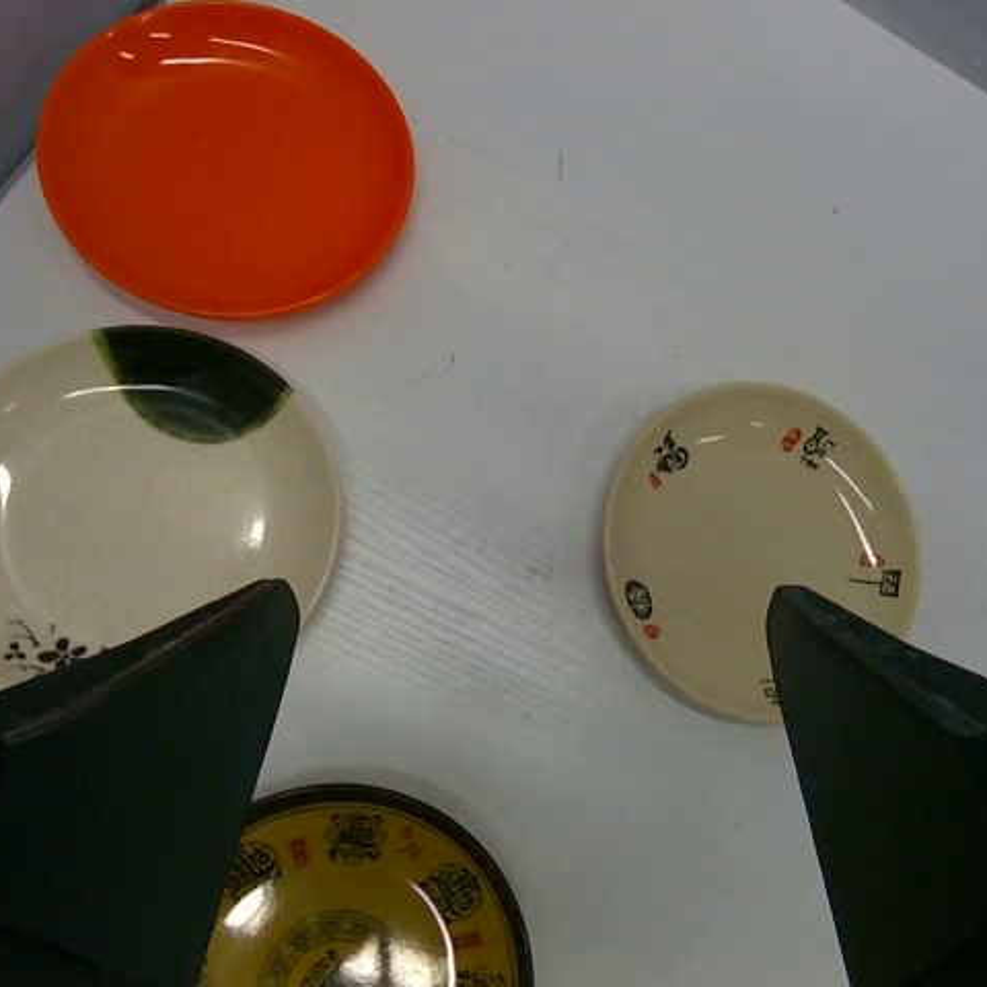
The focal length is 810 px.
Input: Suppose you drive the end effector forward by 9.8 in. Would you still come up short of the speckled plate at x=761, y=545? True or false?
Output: false
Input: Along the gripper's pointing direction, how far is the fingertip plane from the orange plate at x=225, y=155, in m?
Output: approx. 0.258 m
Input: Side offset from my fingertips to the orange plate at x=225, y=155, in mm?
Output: left: 143 mm
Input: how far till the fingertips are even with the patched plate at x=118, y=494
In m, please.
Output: approx. 0.120 m
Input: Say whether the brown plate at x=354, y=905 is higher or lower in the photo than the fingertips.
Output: lower
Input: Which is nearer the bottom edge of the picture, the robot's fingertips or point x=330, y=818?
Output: point x=330, y=818
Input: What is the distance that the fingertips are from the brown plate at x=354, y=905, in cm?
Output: approx. 21.3 cm
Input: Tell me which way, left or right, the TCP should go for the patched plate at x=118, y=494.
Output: left
